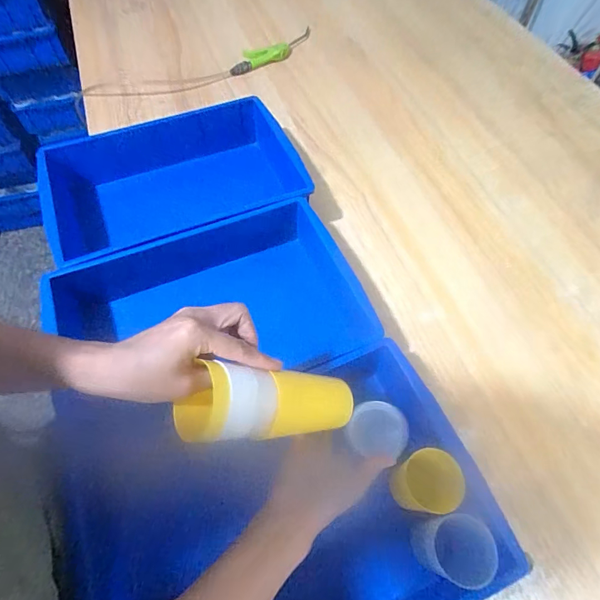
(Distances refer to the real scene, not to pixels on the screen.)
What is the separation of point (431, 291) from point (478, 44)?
745 mm

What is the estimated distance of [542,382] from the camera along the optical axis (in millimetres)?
584

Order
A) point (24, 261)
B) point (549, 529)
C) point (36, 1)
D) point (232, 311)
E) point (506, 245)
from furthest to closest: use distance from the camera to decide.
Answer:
point (24, 261), point (36, 1), point (506, 245), point (549, 529), point (232, 311)

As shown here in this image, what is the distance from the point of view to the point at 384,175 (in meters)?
0.793

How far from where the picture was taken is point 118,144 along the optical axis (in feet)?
2.322

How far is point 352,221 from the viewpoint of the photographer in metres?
0.727

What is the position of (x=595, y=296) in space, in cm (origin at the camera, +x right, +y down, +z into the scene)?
(49.2, -0.6, 63.9)

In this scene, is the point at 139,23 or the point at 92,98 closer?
the point at 92,98

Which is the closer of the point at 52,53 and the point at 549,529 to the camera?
the point at 549,529

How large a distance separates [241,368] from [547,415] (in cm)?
49.0

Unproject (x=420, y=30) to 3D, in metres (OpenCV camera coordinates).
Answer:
(0.317, -0.708, 1.012)

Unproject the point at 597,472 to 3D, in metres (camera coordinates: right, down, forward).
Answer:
(0.402, 0.234, 0.519)

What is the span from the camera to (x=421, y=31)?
1.010 metres

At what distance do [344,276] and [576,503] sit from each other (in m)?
0.429

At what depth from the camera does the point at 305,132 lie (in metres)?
0.810

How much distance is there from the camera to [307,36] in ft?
3.288

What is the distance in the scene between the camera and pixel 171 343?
0.291 m

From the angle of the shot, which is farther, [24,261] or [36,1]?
[24,261]

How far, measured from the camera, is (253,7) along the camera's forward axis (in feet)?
3.465

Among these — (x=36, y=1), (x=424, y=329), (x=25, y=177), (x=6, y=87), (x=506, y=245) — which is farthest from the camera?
(x=25, y=177)

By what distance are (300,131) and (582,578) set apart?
0.842m

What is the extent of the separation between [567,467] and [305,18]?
1166 millimetres

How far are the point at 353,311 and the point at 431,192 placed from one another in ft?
1.134
